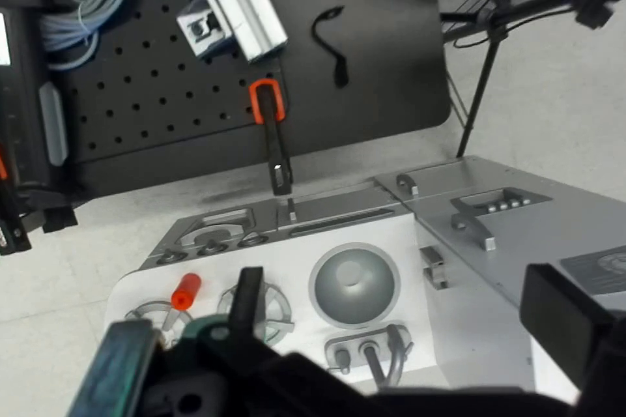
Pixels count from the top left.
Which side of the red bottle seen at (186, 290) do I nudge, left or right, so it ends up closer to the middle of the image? Left.
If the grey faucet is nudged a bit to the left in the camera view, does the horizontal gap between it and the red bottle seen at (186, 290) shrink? Yes.
